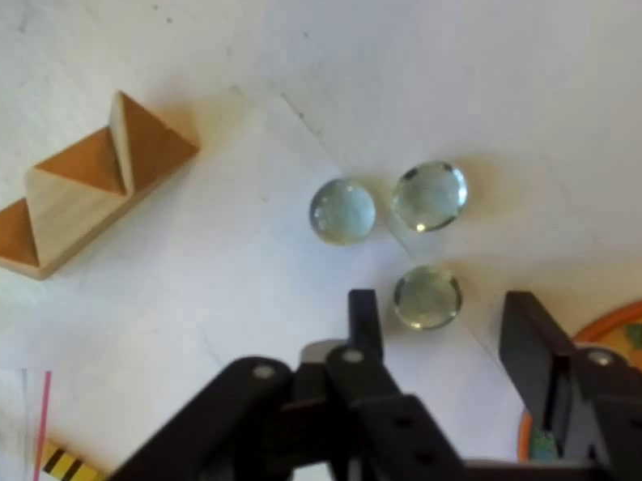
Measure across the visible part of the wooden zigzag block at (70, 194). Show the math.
True span ~ 2.1 cm
Edges: (43, 162), (102, 230)
Span in pixels = sqrt((102 - 43)**2 + (230 - 162)**2) = 90 px
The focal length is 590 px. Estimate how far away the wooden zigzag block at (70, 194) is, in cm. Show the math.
Depth = focal length * true span / span in pixels = 590 * 2.1 / 90 = 13.8 cm
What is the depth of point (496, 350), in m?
0.174
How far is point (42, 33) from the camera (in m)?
0.156
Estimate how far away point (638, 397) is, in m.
0.112
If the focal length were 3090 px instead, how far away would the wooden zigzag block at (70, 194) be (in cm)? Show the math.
Depth = focal length * true span / span in pixels = 3090 * 2.1 / 90 = 72.1 cm
